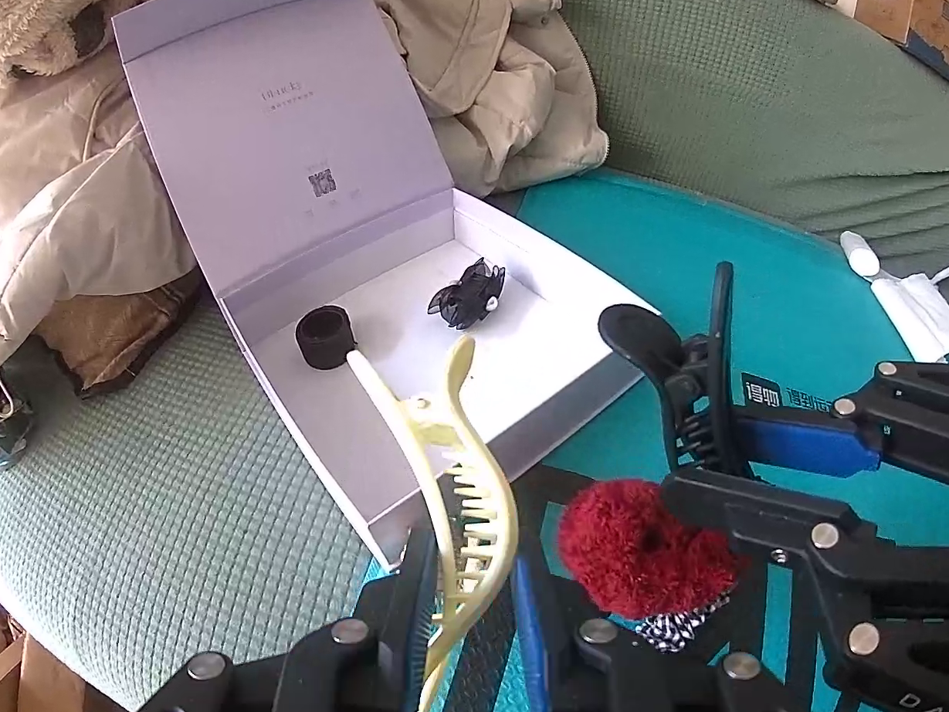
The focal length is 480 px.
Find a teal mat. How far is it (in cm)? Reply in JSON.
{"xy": [635, 238], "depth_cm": 53.7}
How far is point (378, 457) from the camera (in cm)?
35.4
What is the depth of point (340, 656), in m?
0.073
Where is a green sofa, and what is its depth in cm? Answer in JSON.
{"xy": [750, 83], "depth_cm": 49.3}
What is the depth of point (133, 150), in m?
0.292
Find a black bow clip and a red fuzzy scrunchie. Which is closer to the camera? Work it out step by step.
Black bow clip: at (469, 294), depth ~ 41.2 cm
Red fuzzy scrunchie: at (635, 557), depth ~ 22.8 cm
Comparison: 22.8 < 41.2
Answer: red fuzzy scrunchie
